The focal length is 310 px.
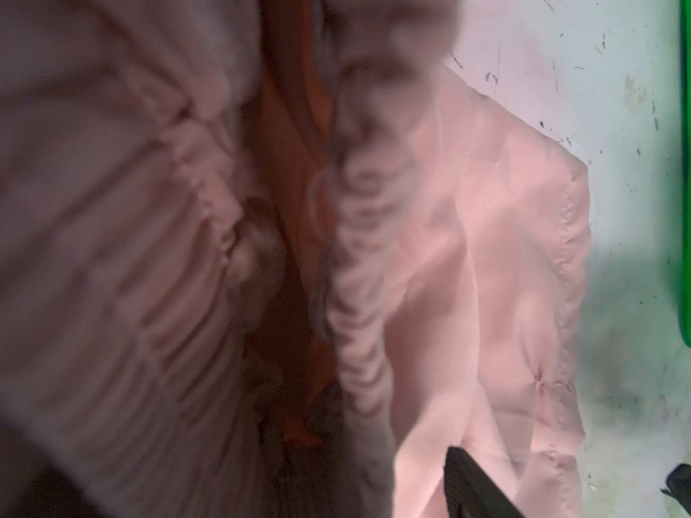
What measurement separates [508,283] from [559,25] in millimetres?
153

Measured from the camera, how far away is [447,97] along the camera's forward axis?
0.149 m

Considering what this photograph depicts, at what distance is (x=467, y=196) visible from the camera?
156 millimetres

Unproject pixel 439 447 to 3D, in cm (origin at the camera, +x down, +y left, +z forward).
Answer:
(6.7, -3.6, 11.4)

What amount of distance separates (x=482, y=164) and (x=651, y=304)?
0.696ft

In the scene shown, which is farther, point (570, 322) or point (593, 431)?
point (593, 431)

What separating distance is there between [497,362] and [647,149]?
212 millimetres

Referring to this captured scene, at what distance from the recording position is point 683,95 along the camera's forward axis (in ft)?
0.852

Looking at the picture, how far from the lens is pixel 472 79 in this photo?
0.170 meters

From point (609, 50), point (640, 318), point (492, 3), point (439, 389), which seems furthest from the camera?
point (640, 318)

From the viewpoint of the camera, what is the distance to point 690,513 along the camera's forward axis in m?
0.154

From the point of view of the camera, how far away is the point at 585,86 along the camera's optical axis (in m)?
0.211

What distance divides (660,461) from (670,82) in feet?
0.949

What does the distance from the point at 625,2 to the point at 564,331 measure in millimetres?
215

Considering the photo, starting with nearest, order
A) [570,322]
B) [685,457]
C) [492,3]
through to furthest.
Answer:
[492,3], [570,322], [685,457]

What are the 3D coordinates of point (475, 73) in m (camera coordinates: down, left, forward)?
(-0.090, -0.068, 0.171)

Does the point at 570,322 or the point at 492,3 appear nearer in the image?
the point at 492,3

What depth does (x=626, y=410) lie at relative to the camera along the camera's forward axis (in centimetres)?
23.8

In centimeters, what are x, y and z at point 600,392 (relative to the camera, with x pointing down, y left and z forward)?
(9.1, -18.6, 22.4)

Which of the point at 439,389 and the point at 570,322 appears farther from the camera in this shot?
the point at 570,322

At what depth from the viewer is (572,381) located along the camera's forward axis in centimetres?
19.9

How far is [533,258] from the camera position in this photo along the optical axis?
17.8 cm

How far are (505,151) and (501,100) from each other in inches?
1.22
